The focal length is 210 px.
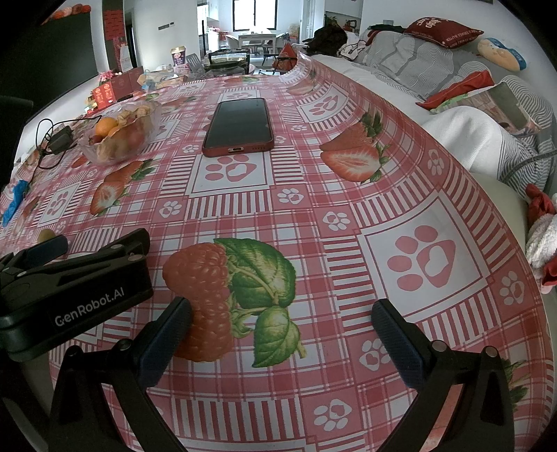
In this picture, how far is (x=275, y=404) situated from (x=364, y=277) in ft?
0.293

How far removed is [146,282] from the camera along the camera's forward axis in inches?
3.10

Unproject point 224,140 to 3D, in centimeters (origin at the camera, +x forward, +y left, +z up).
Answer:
(20.3, 5.9, 10.2)

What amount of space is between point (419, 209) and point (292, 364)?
12.6cm

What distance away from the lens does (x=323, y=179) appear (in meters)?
0.178

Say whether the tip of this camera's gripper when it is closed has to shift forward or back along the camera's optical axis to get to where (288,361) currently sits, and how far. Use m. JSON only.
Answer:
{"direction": "back", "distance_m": 0.033}

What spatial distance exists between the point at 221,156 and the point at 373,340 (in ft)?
0.669

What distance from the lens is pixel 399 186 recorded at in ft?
0.471

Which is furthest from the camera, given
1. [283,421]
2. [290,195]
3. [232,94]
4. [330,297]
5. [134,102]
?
[232,94]

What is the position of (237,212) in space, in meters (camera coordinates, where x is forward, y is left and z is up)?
(0.155, 0.032, 0.018)

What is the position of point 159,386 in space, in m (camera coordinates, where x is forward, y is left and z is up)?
(0.082, 0.066, -0.081)

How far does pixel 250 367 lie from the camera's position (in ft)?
0.308

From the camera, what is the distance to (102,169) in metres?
0.199

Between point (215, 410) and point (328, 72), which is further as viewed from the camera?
point (328, 72)

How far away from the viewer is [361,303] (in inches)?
4.48

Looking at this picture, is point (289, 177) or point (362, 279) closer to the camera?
point (362, 279)

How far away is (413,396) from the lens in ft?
0.253

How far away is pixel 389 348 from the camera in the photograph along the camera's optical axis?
3.25 inches

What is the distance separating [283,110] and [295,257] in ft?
0.800

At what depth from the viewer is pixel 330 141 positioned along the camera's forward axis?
21.0 centimetres

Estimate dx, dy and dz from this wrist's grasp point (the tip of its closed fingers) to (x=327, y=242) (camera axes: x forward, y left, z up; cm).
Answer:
(0.9, -2.9, 3.3)

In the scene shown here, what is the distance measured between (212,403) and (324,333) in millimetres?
70

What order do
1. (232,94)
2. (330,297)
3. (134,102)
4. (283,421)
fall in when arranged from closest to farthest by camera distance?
(283,421) → (330,297) → (134,102) → (232,94)

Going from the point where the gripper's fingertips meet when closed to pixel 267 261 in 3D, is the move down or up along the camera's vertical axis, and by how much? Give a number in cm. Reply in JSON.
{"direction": "up", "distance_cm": 2.1}

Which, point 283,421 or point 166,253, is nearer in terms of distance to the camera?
point 283,421

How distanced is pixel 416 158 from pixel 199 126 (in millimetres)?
254

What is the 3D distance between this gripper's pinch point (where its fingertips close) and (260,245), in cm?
3.5
